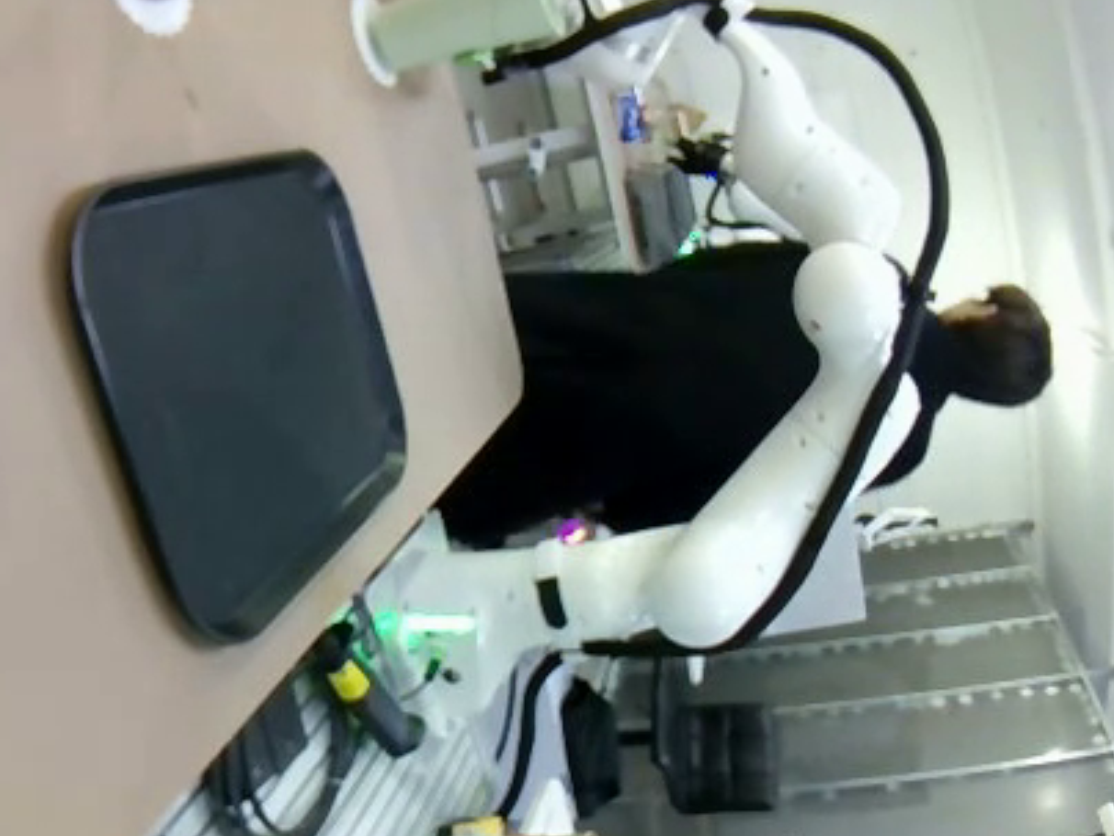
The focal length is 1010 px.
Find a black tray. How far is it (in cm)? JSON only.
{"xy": [221, 296], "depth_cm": 59.4}
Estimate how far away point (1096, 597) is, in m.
3.853
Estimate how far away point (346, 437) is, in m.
0.731
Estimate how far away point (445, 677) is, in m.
1.098
